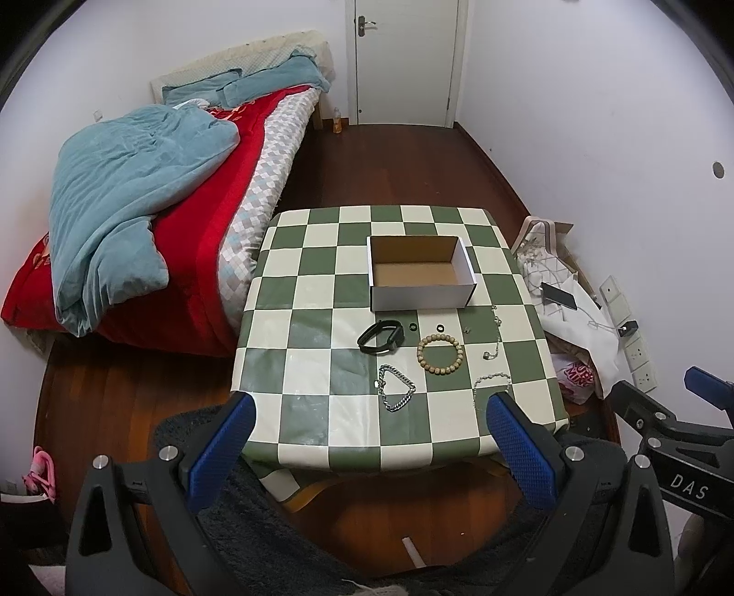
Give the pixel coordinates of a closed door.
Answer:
(406, 60)

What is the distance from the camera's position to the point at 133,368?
856mm

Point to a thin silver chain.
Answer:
(491,383)

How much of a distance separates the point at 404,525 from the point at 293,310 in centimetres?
65.3

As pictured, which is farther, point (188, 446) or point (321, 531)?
point (321, 531)

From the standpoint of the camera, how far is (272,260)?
566 mm

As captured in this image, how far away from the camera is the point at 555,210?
1.035m

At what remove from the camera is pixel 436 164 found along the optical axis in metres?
1.658

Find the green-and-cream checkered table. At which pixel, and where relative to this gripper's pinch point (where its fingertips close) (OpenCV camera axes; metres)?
(321,367), offset (-0.076, 0.055, 0.307)

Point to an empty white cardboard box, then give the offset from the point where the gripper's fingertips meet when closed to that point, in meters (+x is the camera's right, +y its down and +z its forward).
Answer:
[421,272], offset (0.103, -0.112, 0.416)

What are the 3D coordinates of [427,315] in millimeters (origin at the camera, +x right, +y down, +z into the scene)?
(102, 8, 493)

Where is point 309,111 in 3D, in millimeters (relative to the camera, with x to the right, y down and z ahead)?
(-334, -1117, 1261)

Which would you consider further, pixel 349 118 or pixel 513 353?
pixel 349 118

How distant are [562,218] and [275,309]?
1.223 metres

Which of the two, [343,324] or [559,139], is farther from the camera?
[559,139]

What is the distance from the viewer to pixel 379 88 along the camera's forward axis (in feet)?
5.795

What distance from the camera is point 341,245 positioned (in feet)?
1.928

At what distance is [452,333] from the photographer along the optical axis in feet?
1.549

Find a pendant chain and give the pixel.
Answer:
(497, 322)

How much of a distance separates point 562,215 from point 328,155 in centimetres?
149.6

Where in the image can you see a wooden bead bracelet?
[439, 349]

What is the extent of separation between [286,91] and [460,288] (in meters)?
1.729

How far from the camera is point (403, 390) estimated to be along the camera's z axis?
16.45 inches
